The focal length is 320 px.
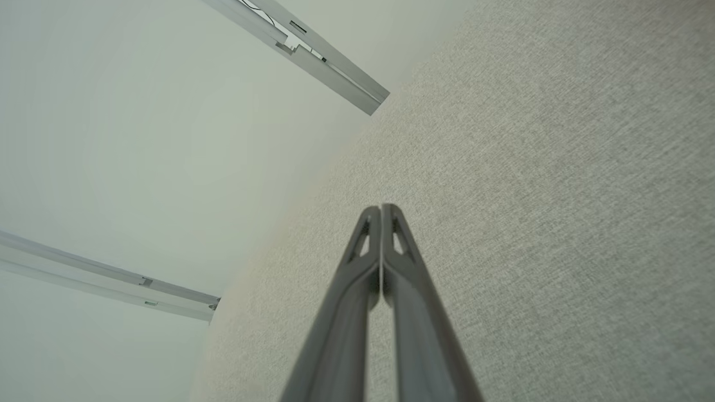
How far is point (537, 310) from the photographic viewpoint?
0.502 feet

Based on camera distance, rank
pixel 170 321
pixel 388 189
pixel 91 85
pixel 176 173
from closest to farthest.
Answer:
pixel 388 189 < pixel 91 85 < pixel 176 173 < pixel 170 321

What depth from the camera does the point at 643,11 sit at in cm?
16.4

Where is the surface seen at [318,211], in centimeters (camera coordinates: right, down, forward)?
(-4.9, 1.3, 40.7)

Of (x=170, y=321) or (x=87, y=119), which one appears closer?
(x=87, y=119)

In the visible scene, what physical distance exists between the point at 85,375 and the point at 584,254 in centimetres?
139.1

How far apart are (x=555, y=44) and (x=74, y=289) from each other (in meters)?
1.27

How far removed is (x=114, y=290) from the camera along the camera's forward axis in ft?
3.44

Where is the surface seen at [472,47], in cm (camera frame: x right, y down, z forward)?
(10.9, -14.5, 29.1)

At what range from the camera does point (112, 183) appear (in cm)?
87.0

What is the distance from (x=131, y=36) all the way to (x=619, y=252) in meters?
0.83

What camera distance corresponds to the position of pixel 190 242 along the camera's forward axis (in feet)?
3.44

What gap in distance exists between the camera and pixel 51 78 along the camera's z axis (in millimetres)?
668

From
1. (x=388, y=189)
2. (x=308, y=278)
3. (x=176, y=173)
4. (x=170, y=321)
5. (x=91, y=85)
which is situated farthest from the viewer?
(x=170, y=321)

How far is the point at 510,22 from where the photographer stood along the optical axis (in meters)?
0.26

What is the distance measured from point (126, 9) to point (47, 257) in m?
0.89

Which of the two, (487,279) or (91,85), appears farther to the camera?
(91,85)

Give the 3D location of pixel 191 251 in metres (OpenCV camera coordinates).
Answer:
(-0.554, 0.170, 1.081)

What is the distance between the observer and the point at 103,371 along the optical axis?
1.03m

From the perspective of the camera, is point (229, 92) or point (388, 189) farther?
point (229, 92)

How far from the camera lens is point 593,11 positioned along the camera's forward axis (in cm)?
19.3

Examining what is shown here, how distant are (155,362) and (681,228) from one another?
1333 mm

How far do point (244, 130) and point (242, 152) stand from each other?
6.7 centimetres
